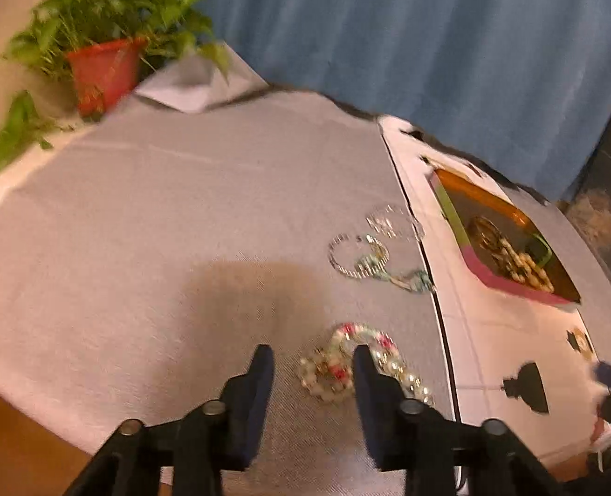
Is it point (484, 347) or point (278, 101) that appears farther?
point (278, 101)

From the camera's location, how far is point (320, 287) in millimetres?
214

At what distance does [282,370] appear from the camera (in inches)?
6.25

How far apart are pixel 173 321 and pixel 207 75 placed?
475mm

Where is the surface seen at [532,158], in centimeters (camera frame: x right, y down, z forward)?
(54.7, -24.0, 51.5)

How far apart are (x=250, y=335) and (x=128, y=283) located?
9.8 centimetres

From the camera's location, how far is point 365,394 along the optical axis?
8.5 centimetres

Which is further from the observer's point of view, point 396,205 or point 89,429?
point 396,205

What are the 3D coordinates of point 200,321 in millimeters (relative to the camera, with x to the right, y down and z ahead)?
(-68, 46, 170)

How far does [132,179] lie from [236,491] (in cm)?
30.0

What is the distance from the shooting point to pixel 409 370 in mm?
174

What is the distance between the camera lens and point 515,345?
0.21 m

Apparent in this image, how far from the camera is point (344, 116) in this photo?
0.59m

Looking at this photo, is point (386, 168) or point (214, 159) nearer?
point (214, 159)

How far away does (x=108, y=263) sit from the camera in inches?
7.24

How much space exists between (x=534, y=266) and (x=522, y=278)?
0.233ft

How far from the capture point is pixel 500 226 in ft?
1.33

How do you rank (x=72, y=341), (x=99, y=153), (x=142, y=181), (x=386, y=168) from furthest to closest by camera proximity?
(x=386, y=168)
(x=99, y=153)
(x=142, y=181)
(x=72, y=341)

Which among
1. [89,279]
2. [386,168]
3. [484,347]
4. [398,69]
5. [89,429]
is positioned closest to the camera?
[89,429]

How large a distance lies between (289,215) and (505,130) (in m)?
0.61

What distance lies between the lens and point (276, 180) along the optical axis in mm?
314

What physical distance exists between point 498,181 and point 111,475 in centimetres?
83.0

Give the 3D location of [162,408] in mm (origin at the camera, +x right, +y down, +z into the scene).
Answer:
(-79, 84, 124)
